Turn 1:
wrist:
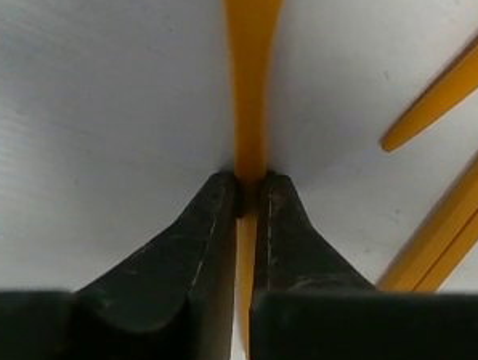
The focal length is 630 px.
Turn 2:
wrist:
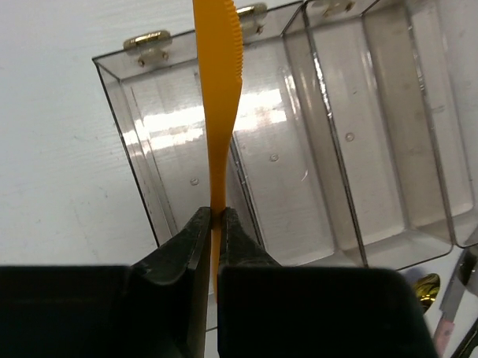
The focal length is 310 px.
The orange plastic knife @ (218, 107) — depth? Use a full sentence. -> By my estimate, the orange plastic knife @ (218, 107) is 10.8 cm from the camera.
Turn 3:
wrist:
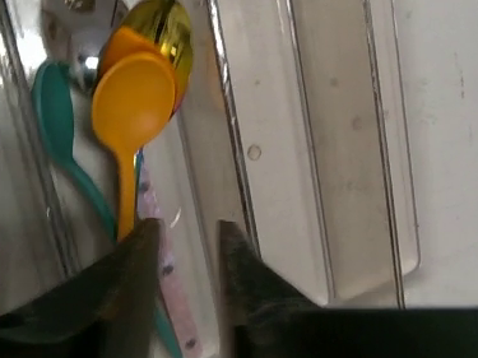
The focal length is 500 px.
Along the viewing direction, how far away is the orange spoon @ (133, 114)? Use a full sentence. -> By my estimate, the orange spoon @ (133, 114) is 22.0 cm from the camera.
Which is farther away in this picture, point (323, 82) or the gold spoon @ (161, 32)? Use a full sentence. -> Between point (323, 82) and the gold spoon @ (161, 32), the one lying at greater depth is point (323, 82).
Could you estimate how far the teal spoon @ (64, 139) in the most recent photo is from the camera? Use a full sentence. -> The teal spoon @ (64, 139) in the most recent photo appears at a camera distance of 21.7 cm.
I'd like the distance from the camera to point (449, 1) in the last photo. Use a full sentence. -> The range from the camera to point (449, 1) in the last photo is 34.3 cm.
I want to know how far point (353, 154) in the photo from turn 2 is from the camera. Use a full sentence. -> Point (353, 154) in the photo from turn 2 appears at a camera distance of 31.1 cm.
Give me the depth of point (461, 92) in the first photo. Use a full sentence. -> The distance from the camera to point (461, 92) in the first photo is 12.5 cm.
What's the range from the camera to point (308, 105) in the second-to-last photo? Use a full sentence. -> The distance from the camera to point (308, 105) in the second-to-last photo comes out to 30.2 cm.
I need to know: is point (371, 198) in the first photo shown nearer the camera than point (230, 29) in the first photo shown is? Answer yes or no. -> No.
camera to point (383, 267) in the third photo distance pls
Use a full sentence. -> Point (383, 267) in the third photo appears at a camera distance of 27.1 cm.
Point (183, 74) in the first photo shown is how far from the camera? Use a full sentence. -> The depth of point (183, 74) in the first photo shown is 12.5 cm.
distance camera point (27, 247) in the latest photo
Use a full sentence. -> From where the picture was taken, point (27, 247) in the latest photo is about 23.3 cm away.
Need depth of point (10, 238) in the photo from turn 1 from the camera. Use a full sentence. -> Looking through the camera, point (10, 238) in the photo from turn 1 is about 16.6 cm away.
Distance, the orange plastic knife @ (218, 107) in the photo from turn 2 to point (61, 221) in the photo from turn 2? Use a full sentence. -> The orange plastic knife @ (218, 107) in the photo from turn 2 and point (61, 221) in the photo from turn 2 sit about 25.0 cm from each other.
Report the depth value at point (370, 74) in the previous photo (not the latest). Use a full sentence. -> Measured from the camera, point (370, 74) in the previous photo (not the latest) is 30.6 cm away.
